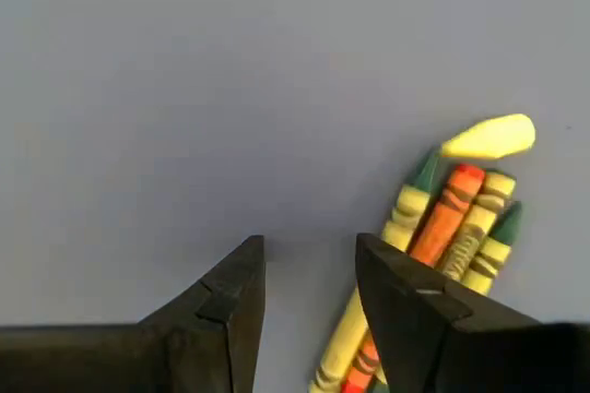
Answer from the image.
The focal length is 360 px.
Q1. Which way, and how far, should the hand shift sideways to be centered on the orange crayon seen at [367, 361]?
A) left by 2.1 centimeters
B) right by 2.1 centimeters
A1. B

